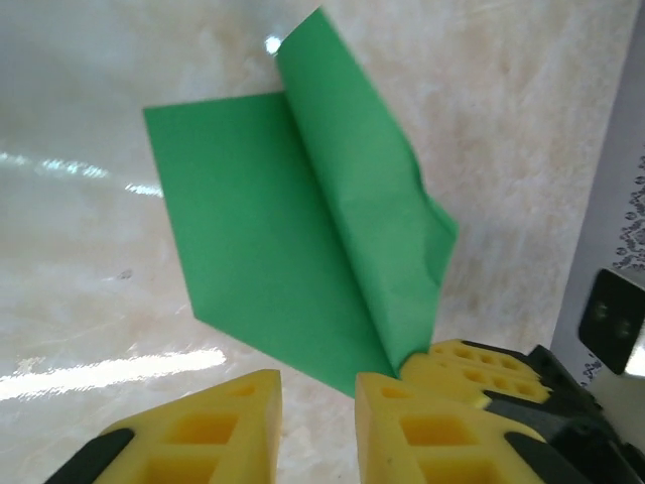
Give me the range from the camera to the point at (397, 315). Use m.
0.177 m
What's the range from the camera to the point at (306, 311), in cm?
21.1 cm
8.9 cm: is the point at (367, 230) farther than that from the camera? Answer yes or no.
yes
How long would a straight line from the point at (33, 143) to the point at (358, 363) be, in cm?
17.2 cm
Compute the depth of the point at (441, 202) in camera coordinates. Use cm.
30.4 cm
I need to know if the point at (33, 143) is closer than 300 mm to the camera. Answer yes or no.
yes
